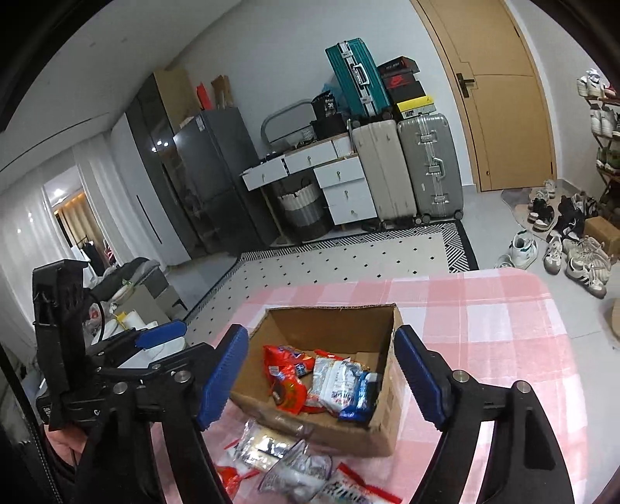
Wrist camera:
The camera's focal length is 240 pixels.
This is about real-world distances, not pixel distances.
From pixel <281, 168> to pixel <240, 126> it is 887 millimeters.
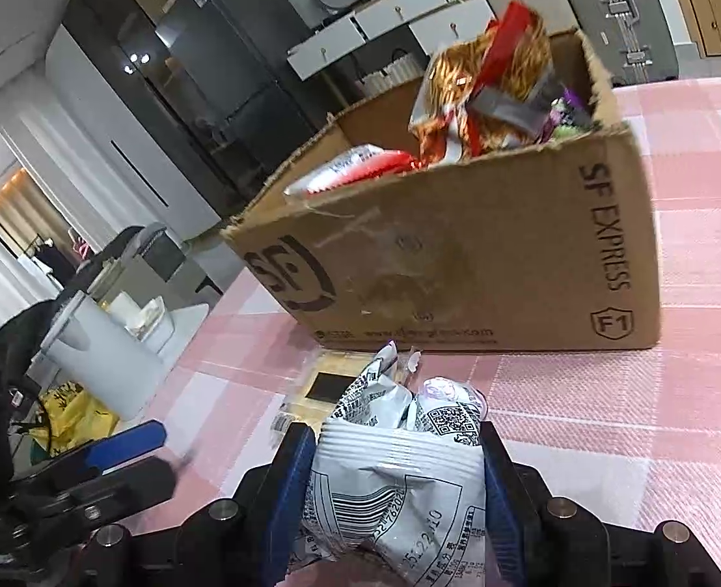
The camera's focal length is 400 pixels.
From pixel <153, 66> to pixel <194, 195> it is 1278 millimeters.
